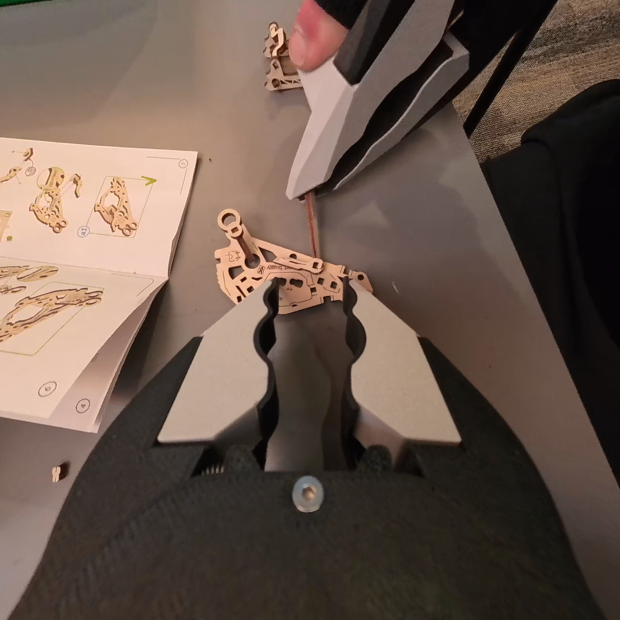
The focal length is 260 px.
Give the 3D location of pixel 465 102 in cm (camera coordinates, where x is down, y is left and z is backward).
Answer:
(-75.7, -57.0, -95.5)

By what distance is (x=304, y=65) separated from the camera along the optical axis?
0.396 ft

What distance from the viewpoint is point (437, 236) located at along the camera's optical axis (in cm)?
15.7

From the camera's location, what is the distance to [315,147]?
0.13 m

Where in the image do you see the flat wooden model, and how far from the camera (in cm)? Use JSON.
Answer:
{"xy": [289, 282], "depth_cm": 15.4}

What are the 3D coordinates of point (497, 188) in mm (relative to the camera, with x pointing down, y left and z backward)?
(-86, -132, -184)

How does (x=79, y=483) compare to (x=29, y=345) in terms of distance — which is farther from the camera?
(x=29, y=345)

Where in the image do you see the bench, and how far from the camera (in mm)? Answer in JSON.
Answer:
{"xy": [166, 81], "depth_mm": 193}

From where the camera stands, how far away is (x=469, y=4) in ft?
0.35

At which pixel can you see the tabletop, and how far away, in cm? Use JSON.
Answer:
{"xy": [132, 81], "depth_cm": 19.5}

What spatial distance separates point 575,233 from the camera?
6.04 inches

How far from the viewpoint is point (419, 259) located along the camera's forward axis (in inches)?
6.12

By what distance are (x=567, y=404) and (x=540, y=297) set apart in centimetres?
5.7

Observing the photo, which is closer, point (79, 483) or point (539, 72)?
point (79, 483)

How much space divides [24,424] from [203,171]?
0.18 metres

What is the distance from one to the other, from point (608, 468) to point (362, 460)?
0.16 m

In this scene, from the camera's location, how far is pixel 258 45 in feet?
0.64

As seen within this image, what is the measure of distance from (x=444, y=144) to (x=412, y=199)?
0.04m

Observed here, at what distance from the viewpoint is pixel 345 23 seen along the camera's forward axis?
0.10 m

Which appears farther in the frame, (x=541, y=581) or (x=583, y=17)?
(x=583, y=17)
